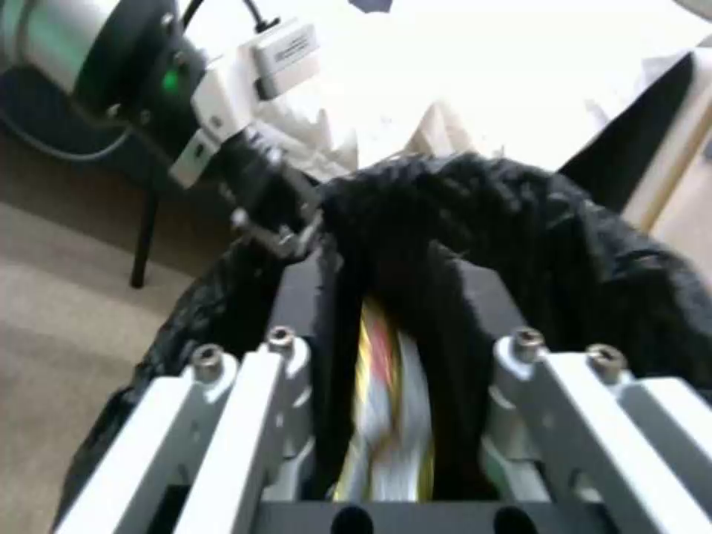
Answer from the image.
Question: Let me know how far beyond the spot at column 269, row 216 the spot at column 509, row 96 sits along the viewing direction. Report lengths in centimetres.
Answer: 65.5 cm.

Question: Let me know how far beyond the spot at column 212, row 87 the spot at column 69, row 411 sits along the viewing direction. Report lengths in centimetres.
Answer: 35.7 cm.

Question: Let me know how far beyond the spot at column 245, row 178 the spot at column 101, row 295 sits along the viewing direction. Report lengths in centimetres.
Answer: 52.3 cm.

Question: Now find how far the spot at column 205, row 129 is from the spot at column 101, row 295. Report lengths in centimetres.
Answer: 69.1 cm.

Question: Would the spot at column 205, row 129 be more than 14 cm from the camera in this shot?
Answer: Yes.

